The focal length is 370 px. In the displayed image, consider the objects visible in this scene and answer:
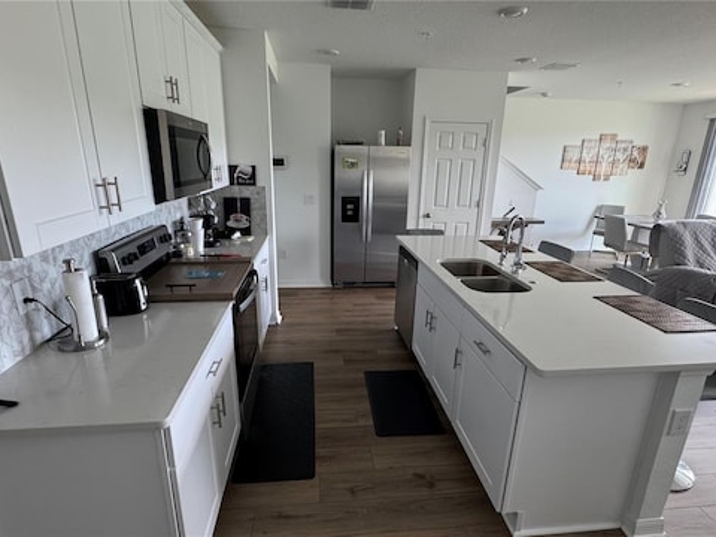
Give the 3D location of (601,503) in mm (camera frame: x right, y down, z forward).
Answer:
(1055, 1016, 1627)

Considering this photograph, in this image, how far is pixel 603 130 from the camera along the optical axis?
6371 millimetres

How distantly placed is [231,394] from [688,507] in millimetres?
2260

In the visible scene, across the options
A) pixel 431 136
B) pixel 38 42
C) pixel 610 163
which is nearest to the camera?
pixel 38 42

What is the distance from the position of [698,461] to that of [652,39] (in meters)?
3.16

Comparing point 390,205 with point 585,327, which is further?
point 390,205

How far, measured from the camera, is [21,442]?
0.99 m

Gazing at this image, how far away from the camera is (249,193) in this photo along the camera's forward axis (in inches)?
136

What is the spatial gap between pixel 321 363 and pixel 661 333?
216cm

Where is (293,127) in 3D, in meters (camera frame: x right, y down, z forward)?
(-0.75, -1.62, 4.27)

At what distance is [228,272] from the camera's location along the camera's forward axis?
2227 mm

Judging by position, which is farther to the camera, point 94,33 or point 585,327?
point 585,327

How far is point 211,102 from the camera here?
280cm

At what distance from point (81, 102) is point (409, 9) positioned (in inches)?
89.2

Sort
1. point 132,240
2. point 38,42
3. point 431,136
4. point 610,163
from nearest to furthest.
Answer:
1. point 38,42
2. point 132,240
3. point 431,136
4. point 610,163

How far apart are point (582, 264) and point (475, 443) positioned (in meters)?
5.49

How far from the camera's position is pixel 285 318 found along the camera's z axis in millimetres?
3810

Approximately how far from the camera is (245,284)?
2143mm

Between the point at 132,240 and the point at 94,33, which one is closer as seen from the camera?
the point at 94,33

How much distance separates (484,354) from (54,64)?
187 cm

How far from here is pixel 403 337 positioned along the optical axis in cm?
328

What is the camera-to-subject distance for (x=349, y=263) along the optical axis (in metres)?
4.67

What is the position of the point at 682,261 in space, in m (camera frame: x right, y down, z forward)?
(3.08, -0.06, 3.57)
